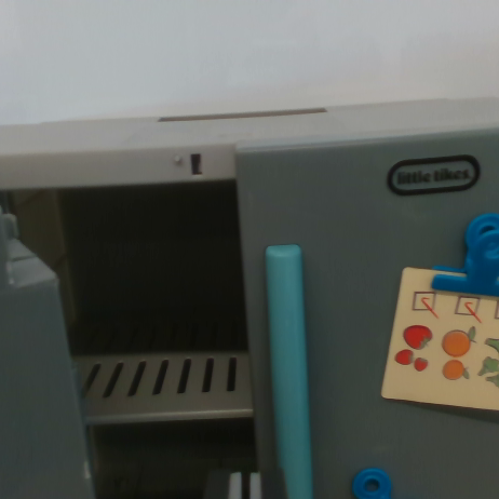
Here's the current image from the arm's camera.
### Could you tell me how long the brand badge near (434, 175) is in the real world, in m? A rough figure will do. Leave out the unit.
0.04

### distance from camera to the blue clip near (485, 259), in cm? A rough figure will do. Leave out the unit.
32

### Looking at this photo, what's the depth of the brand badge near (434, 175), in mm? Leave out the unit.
316

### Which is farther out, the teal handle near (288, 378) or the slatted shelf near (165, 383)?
slatted shelf

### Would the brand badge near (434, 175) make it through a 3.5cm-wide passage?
yes

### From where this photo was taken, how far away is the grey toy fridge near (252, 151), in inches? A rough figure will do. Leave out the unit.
12

